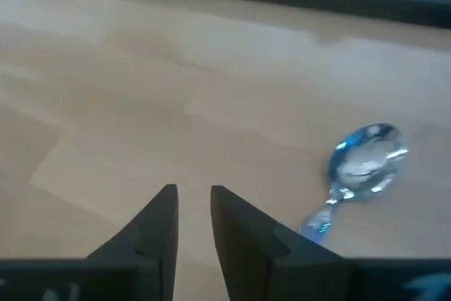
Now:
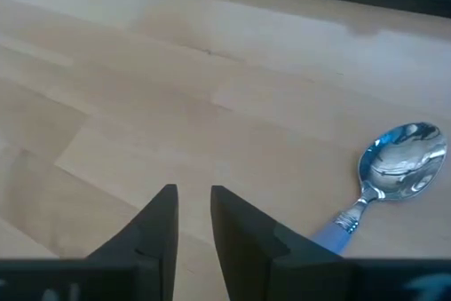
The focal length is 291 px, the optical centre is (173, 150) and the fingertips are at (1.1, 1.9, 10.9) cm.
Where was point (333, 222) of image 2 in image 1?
[305, 225]
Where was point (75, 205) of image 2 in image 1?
[51, 223]
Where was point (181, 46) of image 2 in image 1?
[154, 59]
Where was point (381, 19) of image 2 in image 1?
[345, 27]
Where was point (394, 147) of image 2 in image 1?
[358, 149]
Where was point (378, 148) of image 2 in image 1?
[343, 151]
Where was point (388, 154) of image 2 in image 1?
[352, 156]
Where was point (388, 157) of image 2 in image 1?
[352, 159]
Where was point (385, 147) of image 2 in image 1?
[350, 150]
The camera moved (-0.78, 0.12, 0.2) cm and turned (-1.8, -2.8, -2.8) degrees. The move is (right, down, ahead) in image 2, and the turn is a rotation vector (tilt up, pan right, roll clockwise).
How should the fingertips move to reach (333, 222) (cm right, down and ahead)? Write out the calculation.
In image 1: (305, 225)
Lens distortion: small
Without the rotation = (305, 225) rotated by (1.8, 2.8, 2.8) degrees = (318, 224)
Parallax in x = 318 - 333 = -15 px
Pixels from centre = 318 - 173 = 145 px
Depth = (focal length * move right - pixels from centre * move ahead) / parallax = (291 * (-0.78) - 145 * 0.2) / (-15) = (-226.98 - 29) / (-15) = -255.98 / (-15) = 17.1 cm
Right of the camera = (x - centre x) * depth / focal length = (333 - 173) * 17.1 / 291 = 9.4 cm
Down from the camera = (y - centre y) * depth / focal length = (222 - 150) * 17.1 / 291 = 4.2 cm
Offset = (right, down, depth) - fingertips = (9.4, 4.2, 17.1) - (1.1, 1.9, 10.9) = (8.3, 2.3, 6.2) cm
Would the fingertips close on that exact spot? no
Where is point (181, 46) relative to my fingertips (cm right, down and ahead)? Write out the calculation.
In image 1: (154, 59)
Lens distortion: small
Without the rotation = (154, 59) rotated by (1.8, 2.8, 2.8) degrees = (173, 49)
Parallax in x = 173 - 181 = -8 px, too small to triangulate
Estimated depth: about 25.4 cm
Right of the camera = (x - centre x) * depth / focal length = (181 - 173) * 25.4 / 291 = 0.7 cm
Down from the camera = (y - centre y) * depth / focal length = (46 - 150) * 25.4 / 291 = -9.1 cm
Offset = (right, down, depth) - fingertips = (0.7, -9.1, 25.4) - (1.1, 1.9, 10.9) = (-0.4, -11.0, 14.5) cm
Would the fingertips close on that exact spot? no
